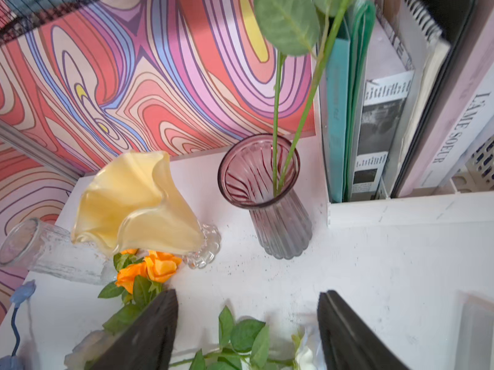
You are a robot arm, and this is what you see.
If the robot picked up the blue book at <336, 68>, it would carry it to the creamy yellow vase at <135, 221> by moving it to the left in the frame.
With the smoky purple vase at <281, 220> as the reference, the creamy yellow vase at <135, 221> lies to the left in the picture.
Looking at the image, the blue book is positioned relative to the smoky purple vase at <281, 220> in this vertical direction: up.
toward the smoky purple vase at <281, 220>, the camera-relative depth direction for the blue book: farther
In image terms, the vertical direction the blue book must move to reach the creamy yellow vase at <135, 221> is down.
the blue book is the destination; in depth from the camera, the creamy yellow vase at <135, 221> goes closer
